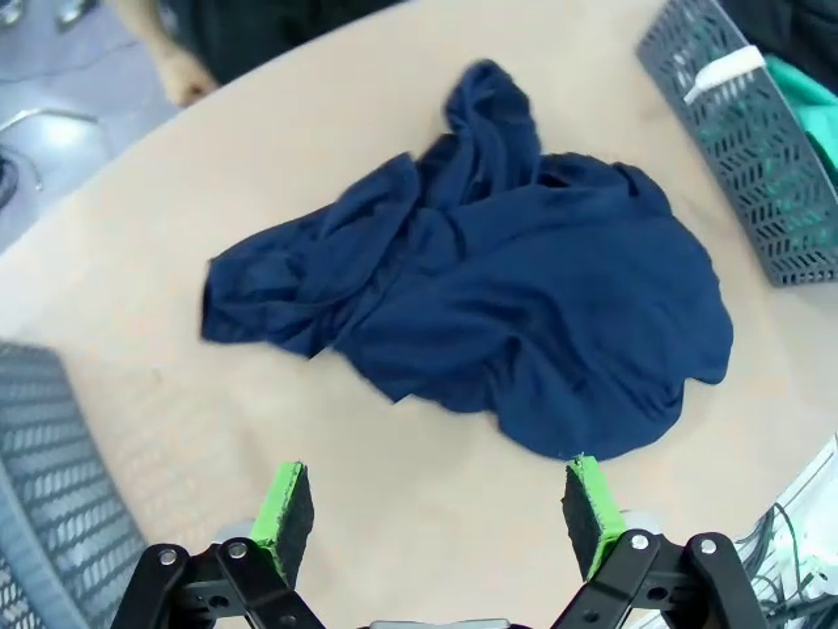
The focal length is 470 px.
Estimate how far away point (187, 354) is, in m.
0.333
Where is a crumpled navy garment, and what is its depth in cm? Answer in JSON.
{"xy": [498, 316], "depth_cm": 27.7}
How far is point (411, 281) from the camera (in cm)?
28.7
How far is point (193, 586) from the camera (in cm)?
8.3
